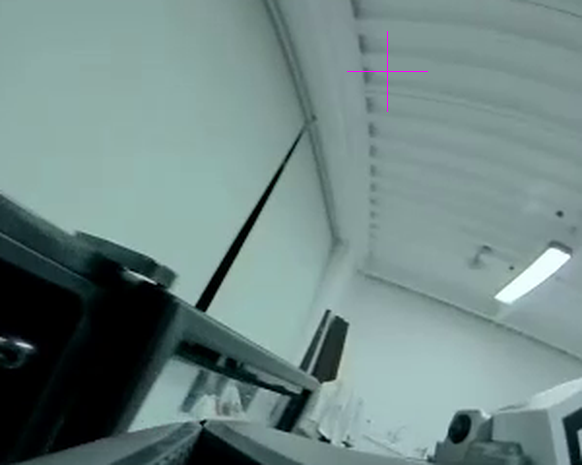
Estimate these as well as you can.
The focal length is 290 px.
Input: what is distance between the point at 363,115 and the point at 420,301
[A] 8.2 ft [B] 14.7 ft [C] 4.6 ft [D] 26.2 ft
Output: A
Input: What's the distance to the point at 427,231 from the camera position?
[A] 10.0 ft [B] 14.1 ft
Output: A
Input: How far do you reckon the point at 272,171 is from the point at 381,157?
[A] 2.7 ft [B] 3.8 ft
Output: B
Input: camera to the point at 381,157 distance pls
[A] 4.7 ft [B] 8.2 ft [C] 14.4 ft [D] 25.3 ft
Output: B
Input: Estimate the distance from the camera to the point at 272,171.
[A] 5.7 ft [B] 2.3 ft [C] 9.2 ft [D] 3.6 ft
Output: A
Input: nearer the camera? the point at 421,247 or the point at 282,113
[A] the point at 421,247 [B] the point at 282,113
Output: B
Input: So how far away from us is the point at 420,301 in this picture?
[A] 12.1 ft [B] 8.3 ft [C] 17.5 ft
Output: A
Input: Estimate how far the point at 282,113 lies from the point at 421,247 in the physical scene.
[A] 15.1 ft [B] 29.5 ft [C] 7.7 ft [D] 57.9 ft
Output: C
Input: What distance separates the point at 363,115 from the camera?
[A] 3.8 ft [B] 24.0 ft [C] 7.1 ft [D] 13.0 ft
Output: C
